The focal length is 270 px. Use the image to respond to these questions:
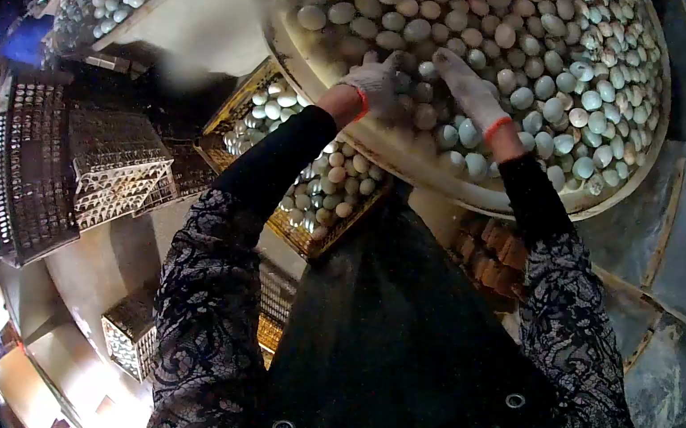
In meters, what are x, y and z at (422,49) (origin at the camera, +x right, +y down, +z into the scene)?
(0.127, -0.278, 0.383)

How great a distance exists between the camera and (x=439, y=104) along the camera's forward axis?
0.40m

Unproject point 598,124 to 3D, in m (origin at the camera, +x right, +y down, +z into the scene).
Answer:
(0.486, -0.174, 0.327)

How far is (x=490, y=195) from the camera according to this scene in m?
0.36

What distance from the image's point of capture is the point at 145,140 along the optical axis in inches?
29.05

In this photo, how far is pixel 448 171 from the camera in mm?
400

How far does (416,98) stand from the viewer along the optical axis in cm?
40.4

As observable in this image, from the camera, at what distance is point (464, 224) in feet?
3.61

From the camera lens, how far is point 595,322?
0.511 ft

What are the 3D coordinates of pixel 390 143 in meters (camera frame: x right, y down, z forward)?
(0.070, -0.106, 0.399)

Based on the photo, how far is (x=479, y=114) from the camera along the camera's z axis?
1.038 ft

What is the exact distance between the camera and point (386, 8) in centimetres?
36.7
